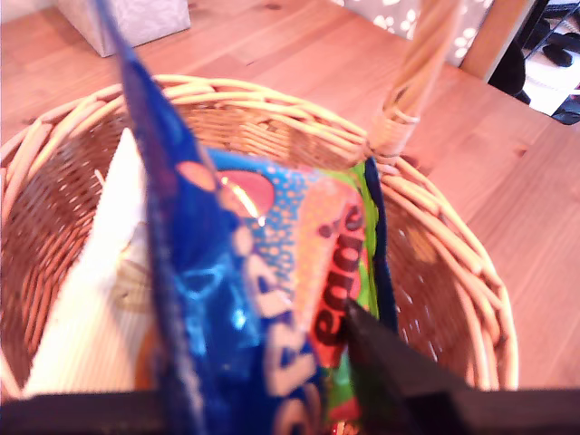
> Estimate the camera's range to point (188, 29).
roughly 17.1 inches
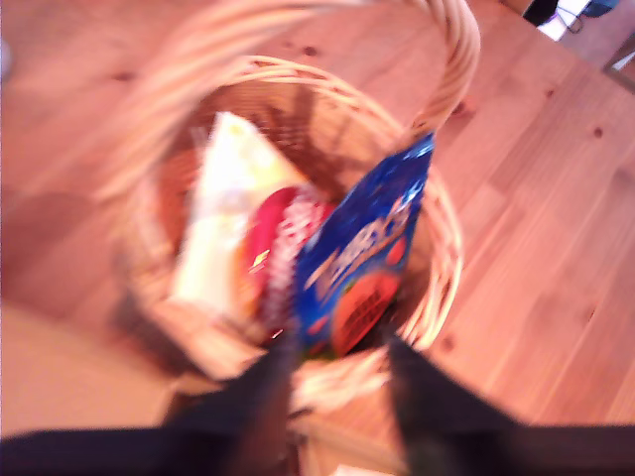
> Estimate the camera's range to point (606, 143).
roughly 17.8 inches
